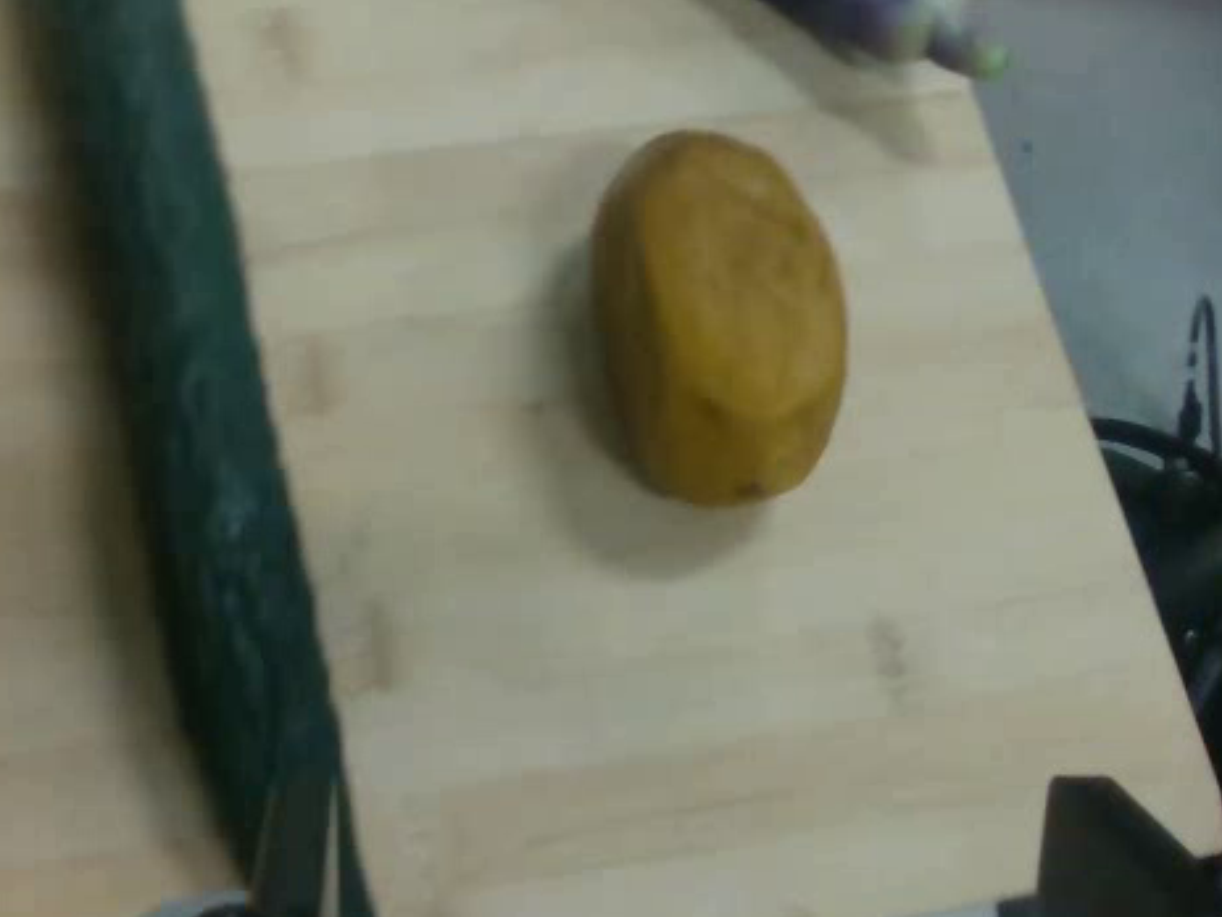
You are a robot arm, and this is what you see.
How wide is the potato where the fingers would close on it? Reply in plain English. I'd estimate 0.062m.
The potato, length end to end? Reply in plain English. It's about 0.090m long.
distance from camera to the cucumber? Reply in plain English. I'd say 0.353m.
